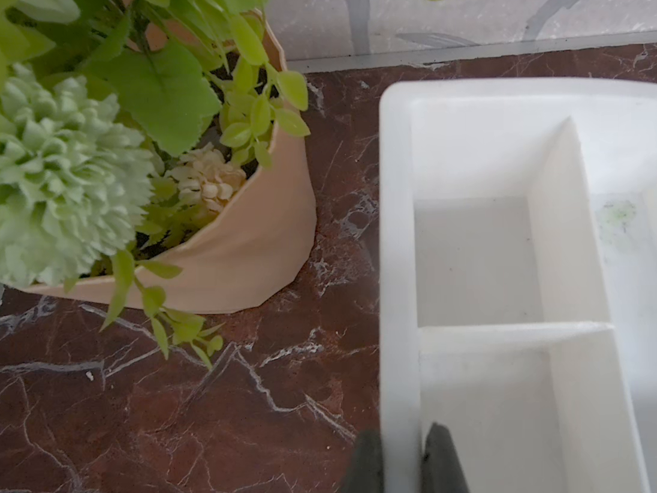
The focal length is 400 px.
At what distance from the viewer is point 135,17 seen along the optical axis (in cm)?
16.3

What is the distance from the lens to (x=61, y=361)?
414 mm

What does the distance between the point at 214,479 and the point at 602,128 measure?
0.362m

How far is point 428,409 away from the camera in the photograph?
0.140 m

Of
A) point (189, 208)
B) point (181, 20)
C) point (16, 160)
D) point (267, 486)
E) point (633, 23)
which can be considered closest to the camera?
point (16, 160)

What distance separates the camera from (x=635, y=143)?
0.443ft

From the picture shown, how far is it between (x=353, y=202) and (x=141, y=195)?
10.55 inches

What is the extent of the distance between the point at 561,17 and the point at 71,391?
607 millimetres

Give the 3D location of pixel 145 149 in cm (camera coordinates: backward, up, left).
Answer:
(-14.9, 3.1, 6.0)

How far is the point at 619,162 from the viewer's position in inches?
5.66

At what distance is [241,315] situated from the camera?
0.392m

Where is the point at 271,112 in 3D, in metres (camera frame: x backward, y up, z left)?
(-0.189, 0.058, 0.024)

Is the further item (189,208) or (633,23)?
(633,23)

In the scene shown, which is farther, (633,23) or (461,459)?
(633,23)

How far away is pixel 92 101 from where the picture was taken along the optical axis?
0.424 feet

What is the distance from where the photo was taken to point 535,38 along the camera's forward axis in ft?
1.443

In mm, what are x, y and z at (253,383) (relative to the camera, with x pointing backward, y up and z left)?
(-372, -108, 59)

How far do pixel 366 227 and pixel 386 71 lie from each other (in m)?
0.180

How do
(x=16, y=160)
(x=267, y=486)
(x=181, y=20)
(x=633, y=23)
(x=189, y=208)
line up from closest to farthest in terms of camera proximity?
(x=16, y=160) < (x=181, y=20) < (x=189, y=208) < (x=267, y=486) < (x=633, y=23)

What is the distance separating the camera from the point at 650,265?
15.1cm

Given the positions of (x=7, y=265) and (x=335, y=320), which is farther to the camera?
(x=335, y=320)

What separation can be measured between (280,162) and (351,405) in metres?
0.209

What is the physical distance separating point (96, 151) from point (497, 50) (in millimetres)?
452
